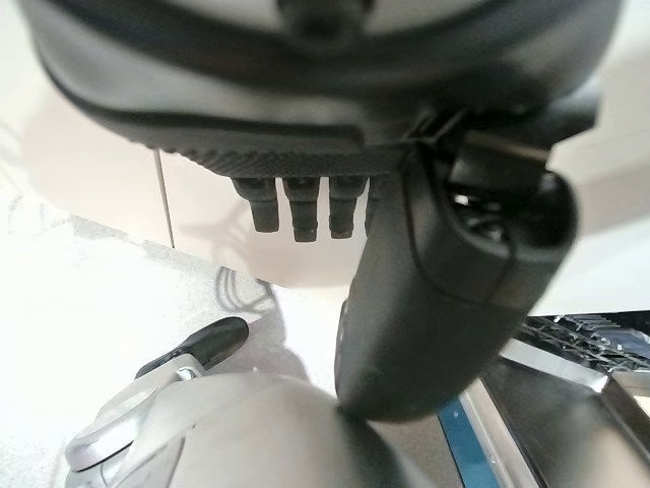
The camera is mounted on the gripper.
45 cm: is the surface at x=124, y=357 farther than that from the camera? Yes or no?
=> yes
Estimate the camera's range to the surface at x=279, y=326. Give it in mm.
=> 656
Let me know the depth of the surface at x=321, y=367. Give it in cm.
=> 67.4
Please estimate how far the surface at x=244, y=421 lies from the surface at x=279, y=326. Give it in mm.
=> 561
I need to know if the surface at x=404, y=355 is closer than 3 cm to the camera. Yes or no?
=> no
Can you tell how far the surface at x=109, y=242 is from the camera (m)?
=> 0.585
